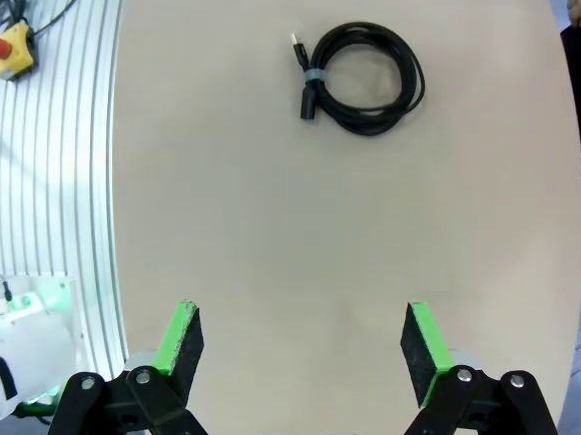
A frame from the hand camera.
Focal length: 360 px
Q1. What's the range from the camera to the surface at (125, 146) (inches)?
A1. Its depth is about 14.4 in.

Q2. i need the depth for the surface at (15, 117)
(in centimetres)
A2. Maybe 50.4 cm.

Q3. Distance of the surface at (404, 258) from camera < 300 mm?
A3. no

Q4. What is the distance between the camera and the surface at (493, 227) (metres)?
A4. Roughly 0.380 m.

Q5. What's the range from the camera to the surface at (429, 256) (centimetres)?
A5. It's about 37.8 cm away.

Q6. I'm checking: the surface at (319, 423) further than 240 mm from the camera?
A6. yes

